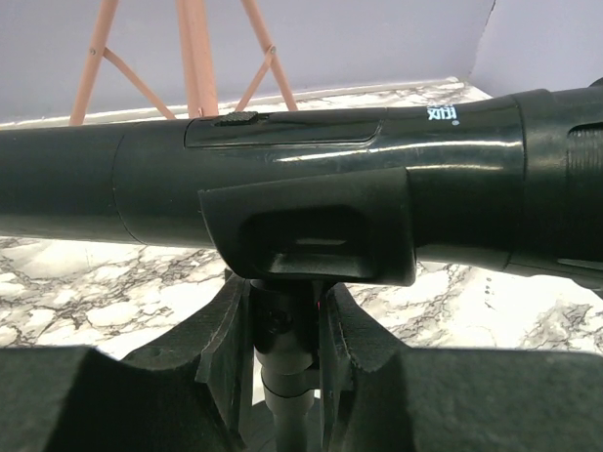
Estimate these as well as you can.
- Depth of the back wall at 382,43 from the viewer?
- 70 cm.
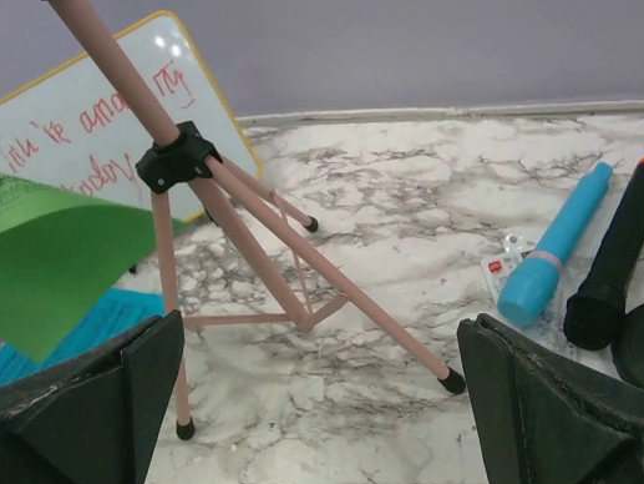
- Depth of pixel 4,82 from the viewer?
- 79 cm.
